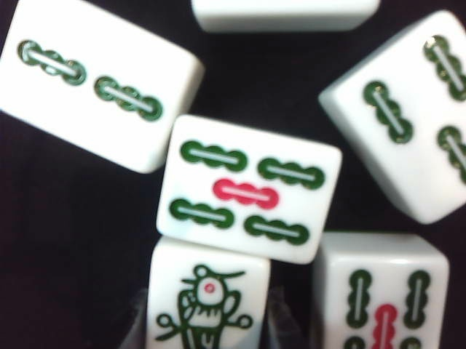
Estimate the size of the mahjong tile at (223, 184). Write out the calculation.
True size ≈ 4.3 cm
Endpoints: (165, 172), (328, 208)
Apparent size = √((328 − 165)² + (208 − 172)²) = 167 px
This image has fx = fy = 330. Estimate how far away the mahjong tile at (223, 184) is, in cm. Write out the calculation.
Depth = focal length × true size ÷ apparent size = 330 × 4.3 ÷ 167 = 8.5 cm
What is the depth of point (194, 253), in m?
0.088
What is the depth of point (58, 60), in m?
0.079
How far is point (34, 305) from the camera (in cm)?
11.5
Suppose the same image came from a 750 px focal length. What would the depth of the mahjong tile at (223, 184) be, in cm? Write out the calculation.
Depth = focal length × true size ÷ apparent size = 750 × 4.3 ÷ 167 = 19.3 cm
